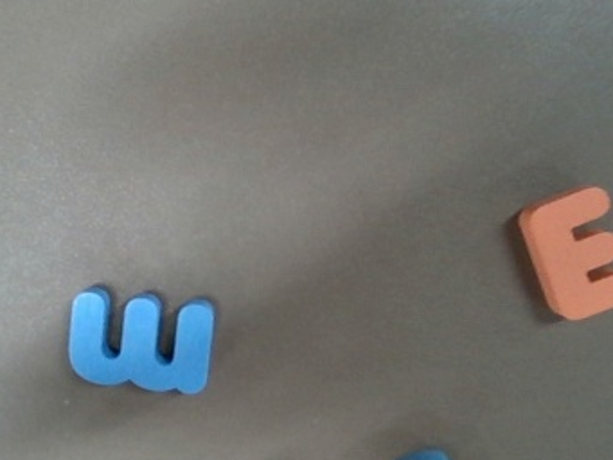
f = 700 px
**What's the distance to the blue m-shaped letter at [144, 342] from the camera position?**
178 mm

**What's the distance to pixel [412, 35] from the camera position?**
183 mm

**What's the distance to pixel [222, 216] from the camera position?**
183 mm

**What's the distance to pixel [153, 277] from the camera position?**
183 mm

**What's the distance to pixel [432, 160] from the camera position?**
187 mm

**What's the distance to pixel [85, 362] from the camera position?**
177 mm

